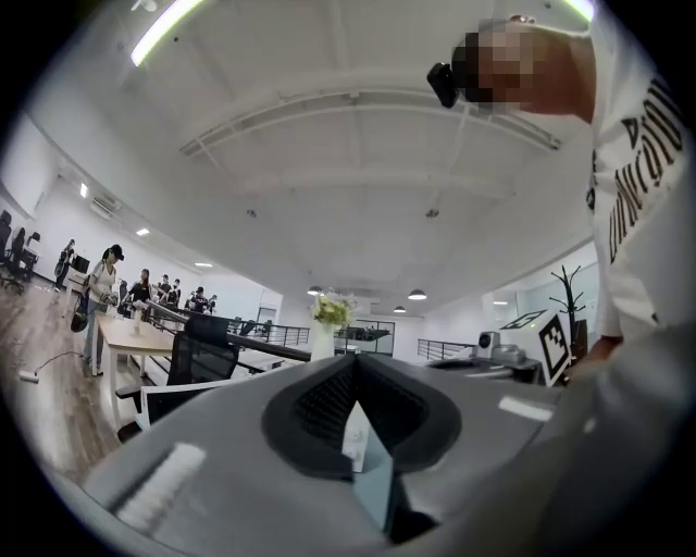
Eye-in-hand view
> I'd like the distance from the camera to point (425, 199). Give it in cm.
265.7
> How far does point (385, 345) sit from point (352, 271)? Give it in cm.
389.4
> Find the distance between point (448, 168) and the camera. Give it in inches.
80.4
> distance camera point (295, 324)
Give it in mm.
6451
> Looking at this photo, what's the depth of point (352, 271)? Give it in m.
5.133
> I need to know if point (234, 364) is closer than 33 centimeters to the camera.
No.
